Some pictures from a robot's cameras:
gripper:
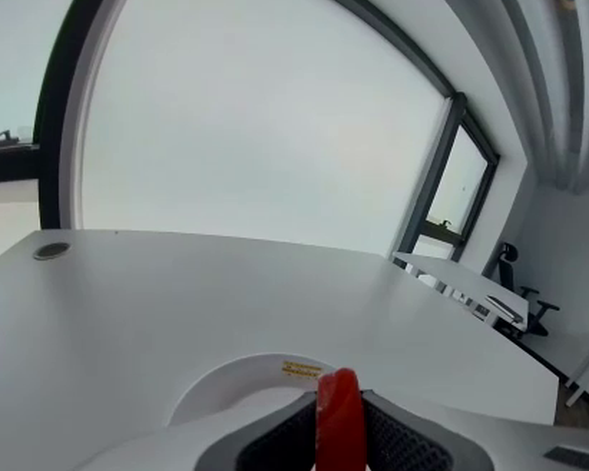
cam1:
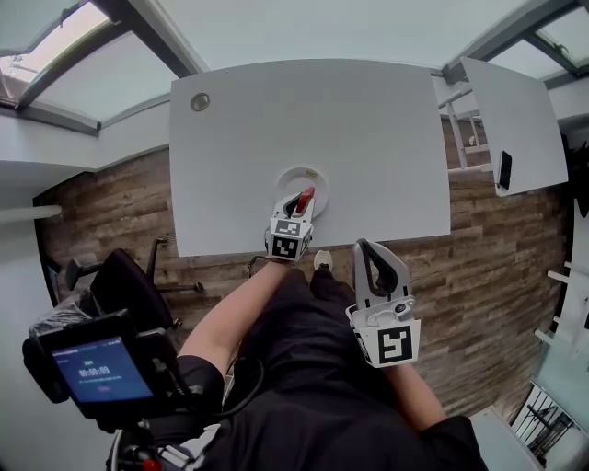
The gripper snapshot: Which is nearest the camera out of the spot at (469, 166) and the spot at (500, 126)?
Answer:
the spot at (500, 126)
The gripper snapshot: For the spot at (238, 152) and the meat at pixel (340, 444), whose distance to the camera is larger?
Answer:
the spot at (238, 152)
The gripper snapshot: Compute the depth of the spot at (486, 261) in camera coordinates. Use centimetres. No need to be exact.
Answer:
143 cm
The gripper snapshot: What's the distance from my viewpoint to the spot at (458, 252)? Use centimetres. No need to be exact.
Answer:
167 cm
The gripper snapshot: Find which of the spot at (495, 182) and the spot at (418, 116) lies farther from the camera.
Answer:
the spot at (495, 182)
